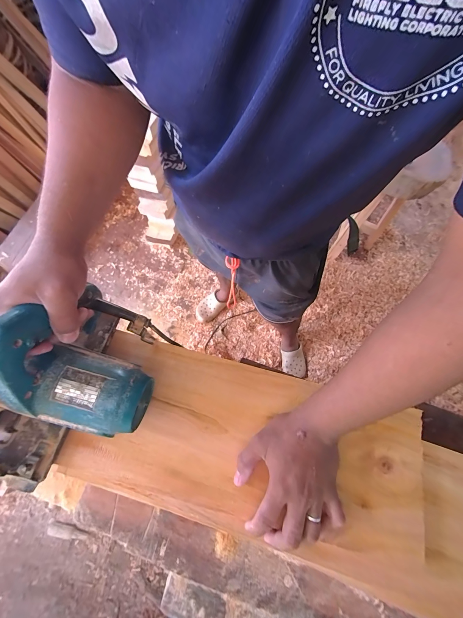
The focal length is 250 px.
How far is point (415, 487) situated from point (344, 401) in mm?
199

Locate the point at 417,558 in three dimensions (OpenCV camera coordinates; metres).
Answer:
(0.232, 0.311, 0.307)

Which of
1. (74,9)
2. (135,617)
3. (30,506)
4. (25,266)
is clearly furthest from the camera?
(30,506)

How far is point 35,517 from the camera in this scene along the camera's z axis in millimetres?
1414

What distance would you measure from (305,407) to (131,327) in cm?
25.7

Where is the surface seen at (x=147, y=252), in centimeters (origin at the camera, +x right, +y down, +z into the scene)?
(-49.1, -33.0, 143.4)

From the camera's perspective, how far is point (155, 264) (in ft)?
4.619

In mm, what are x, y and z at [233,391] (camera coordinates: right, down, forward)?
(3, 123, 368)

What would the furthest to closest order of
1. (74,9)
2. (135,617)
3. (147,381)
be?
(135,617) → (147,381) → (74,9)

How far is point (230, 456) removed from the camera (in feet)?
1.114

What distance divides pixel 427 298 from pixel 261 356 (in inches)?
40.03

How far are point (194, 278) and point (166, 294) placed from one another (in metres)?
0.174

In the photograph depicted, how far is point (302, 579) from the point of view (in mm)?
384

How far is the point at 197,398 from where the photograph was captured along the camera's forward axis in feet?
1.192

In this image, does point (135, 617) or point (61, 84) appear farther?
point (135, 617)

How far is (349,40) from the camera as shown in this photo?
125 millimetres

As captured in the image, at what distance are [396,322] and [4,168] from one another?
6.518 feet

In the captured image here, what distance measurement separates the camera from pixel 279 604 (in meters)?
0.375

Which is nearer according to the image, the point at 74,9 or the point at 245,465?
the point at 74,9

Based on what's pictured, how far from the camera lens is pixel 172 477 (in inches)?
12.82

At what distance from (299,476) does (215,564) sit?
0.792 ft

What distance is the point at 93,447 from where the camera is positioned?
33.4cm

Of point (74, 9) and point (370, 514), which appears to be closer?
point (74, 9)
